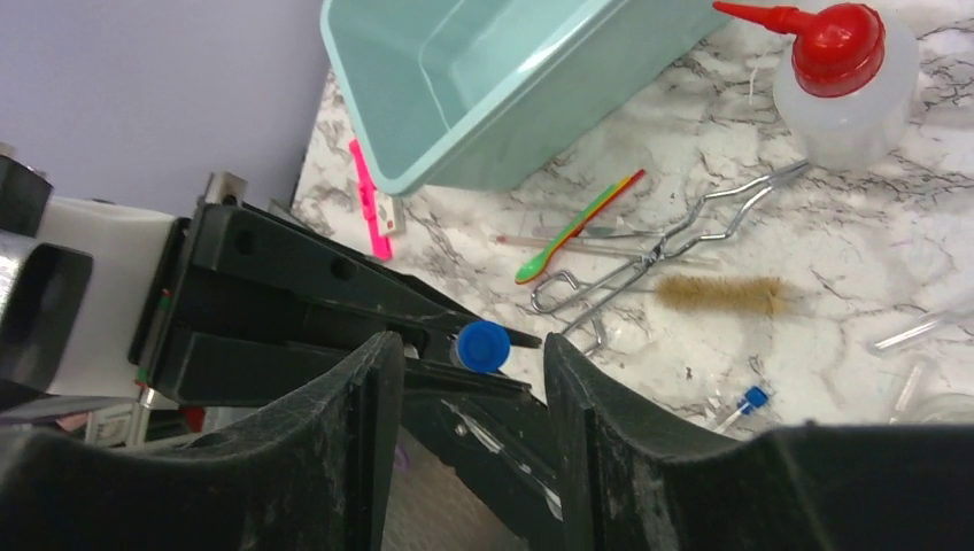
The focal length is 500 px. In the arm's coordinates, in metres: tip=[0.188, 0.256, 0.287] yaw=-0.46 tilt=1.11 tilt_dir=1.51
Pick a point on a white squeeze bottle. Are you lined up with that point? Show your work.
White squeeze bottle: pixel (847, 74)
Spot straight below the gripper: (719, 329)
Error right in the image ≈ 0.092 m
Error up in the image ≈ 0.108 m
Image right, in the arm's axes = (cos(yaw), sin(yaw)) = (cos(-0.46), sin(-0.46)) = (0.896, -0.444)
Image up, in the arm's axes = (-sin(yaw), cos(yaw)) = (0.444, 0.896)
Move = error right * image right + error up * image up = 0.092 * (0.896, -0.444) + 0.108 * (0.444, 0.896) = (0.130, 0.056) m
Target = tip + move = (0.188, 0.256) + (0.130, 0.056) = (0.318, 0.312) m
Length of the move = sqrt(0.130^2 + 0.056^2) = 0.142 m
Lined up (within 0.02 m)? 0.142 >= 0.02, so no
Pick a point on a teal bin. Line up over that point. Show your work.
Teal bin: pixel (502, 114)
Spot straight below the gripper: (719, 329)
Error right in the image ≈ -0.086 m
Error up in the image ≈ 0.138 m
Image right, in the arm's axes = (cos(yaw), sin(yaw)) = (cos(-0.46), sin(-0.46)) = (0.896, -0.444)
Image up, in the arm's axes = (-sin(yaw), cos(yaw)) = (0.444, 0.896)
Move = error right * image right + error up * image up = -0.086 * (0.896, -0.444) + 0.138 * (0.444, 0.896) = (-0.016, 0.162) m
Target = tip + move = (0.188, 0.256) + (-0.016, 0.162) = (0.172, 0.418) m
Length of the move = sqrt((-0.016)^2 + 0.162^2) = 0.163 m
Lined up before moving (within 0.02 m)? 0.163 >= 0.02, so no
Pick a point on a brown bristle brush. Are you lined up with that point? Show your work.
Brown bristle brush: pixel (756, 295)
Spot straight below the gripper: (719, 329)
Error right in the image ≈ 0.026 m
Error up in the image ≈ 0.023 m
Image right, in the arm's axes = (cos(yaw), sin(yaw)) = (cos(-0.46), sin(-0.46)) = (0.896, -0.444)
Image up, in the arm's axes = (-sin(yaw), cos(yaw)) = (0.444, 0.896)
Move = error right * image right + error up * image up = 0.026 * (0.896, -0.444) + 0.023 * (0.444, 0.896) = (0.034, 0.009) m
Target = tip + move = (0.188, 0.256) + (0.034, 0.009) = (0.222, 0.265) m
Length of the move = sqrt(0.034^2 + 0.009^2) = 0.035 m
Lined up (within 0.02 m)? 0.035 >= 0.02, so no
